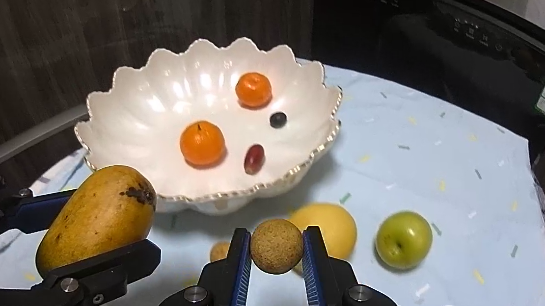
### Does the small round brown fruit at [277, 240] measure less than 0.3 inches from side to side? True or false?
False

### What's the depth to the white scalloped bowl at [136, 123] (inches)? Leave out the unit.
13.7

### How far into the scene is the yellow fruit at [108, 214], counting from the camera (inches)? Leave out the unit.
4.4

